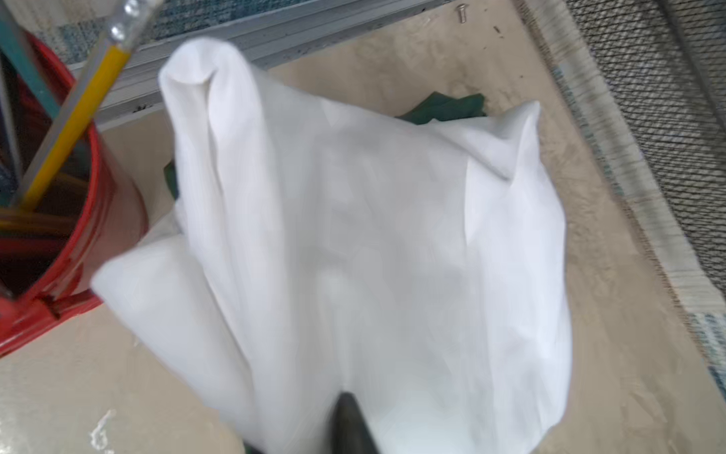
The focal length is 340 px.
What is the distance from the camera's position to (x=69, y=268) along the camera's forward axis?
0.294 ft

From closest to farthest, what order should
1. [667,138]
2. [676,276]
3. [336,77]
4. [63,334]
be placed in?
[63,334] < [336,77] < [667,138] < [676,276]

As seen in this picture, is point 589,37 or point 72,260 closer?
point 72,260

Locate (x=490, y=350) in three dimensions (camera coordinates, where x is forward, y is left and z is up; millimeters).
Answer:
(211, -72, -67)

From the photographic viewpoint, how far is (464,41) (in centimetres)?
34.1

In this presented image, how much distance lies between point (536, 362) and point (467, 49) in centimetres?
26.5

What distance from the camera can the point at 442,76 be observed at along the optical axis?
1.049 feet

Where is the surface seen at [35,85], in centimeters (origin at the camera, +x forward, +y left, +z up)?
(8.7, 9.9, 4.0)

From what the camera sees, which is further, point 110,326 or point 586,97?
point 586,97

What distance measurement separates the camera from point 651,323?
0.391 metres

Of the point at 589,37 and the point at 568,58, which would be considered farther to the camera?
the point at 568,58

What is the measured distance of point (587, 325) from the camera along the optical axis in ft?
1.144

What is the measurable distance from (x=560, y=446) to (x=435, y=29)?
1.168 feet

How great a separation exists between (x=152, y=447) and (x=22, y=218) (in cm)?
14.2

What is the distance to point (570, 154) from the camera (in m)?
0.382

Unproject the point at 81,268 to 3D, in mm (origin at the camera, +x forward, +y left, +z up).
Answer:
(102, 95, -13)

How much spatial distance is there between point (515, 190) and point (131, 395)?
0.253 meters

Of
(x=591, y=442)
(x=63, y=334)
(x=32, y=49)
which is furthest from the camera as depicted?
(x=591, y=442)

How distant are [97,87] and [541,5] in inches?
17.73

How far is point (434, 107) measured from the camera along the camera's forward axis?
299 mm

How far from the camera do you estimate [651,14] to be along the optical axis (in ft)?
1.074

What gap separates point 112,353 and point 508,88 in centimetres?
39.1

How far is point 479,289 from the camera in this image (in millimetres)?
211
